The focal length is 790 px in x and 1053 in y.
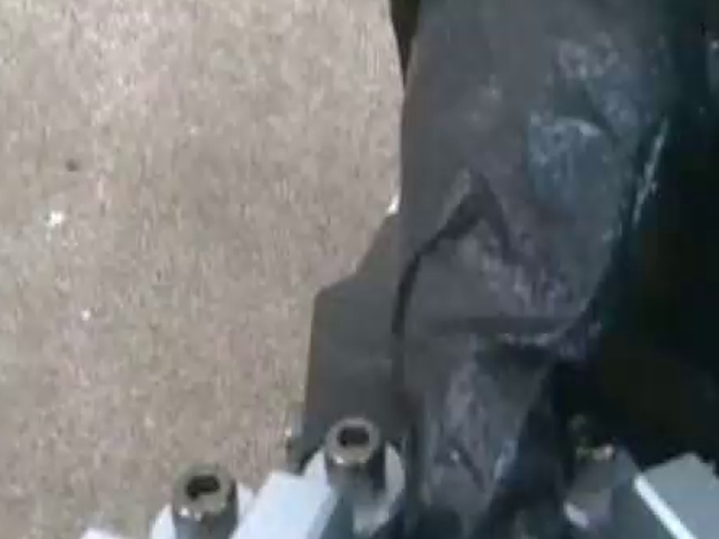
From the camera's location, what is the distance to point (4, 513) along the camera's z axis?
34.7cm

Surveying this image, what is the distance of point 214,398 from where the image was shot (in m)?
0.39

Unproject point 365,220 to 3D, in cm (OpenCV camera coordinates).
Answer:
(0.3, -2.1, 43.4)

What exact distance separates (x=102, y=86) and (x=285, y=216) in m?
0.11

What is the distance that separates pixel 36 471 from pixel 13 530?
2.0cm

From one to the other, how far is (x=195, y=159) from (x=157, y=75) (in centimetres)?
4.1

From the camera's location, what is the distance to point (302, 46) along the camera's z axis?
1.477 ft

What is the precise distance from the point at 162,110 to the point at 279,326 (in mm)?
106

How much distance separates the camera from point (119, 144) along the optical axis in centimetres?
40.4

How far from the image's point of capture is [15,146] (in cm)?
38.8

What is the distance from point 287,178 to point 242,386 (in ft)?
0.29

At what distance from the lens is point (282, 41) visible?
447 millimetres

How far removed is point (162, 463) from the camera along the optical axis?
1.221 ft

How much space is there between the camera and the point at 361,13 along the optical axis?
467 mm

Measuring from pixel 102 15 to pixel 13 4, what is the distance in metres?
0.04

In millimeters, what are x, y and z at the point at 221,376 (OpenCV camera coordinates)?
(-68, 39, 391)

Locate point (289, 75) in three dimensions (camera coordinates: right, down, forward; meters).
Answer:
(-0.040, -0.083, 0.443)

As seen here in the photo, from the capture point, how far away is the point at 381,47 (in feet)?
1.53
